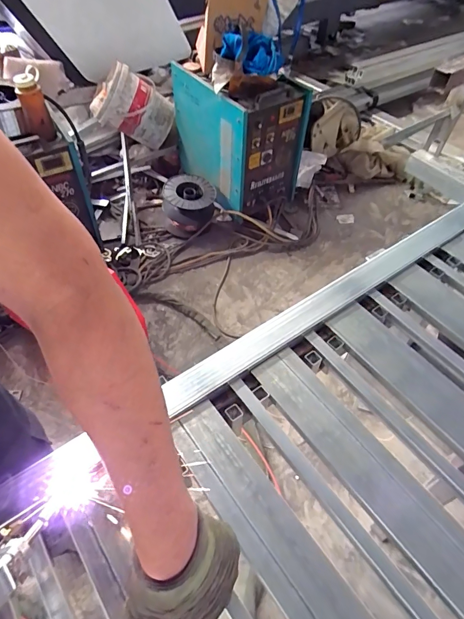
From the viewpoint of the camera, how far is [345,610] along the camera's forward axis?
42.0 centimetres

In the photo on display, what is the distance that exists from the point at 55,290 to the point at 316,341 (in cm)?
47.1

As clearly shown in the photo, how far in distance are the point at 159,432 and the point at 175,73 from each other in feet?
6.679

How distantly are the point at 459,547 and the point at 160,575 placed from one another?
360 mm

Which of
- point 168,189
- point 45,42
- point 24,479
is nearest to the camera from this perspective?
point 24,479

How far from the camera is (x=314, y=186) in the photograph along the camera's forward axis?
2.232 meters

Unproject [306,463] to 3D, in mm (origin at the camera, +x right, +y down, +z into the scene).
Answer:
(99, 212, 523)

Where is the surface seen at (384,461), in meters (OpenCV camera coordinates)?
(0.203, 0.206, 0.520)

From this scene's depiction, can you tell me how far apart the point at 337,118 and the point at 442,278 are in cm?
186.3

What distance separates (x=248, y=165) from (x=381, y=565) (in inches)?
65.65

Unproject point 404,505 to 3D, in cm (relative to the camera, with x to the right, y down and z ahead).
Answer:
(21.3, 24.5, 48.0)

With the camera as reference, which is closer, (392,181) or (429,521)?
(429,521)

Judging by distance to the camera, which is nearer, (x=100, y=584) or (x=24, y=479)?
(x=100, y=584)

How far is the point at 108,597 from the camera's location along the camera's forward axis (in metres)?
0.407

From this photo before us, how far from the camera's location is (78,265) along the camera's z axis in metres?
0.265

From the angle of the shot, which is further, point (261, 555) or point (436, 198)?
point (436, 198)

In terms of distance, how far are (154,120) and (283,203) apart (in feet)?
2.670

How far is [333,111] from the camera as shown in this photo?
2.256m

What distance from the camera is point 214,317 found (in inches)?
66.60

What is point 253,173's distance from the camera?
1855 millimetres

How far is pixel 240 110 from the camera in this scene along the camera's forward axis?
1.638 m

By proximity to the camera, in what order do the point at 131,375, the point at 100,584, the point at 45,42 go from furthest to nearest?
the point at 45,42
the point at 100,584
the point at 131,375

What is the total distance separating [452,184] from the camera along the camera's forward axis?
940 mm
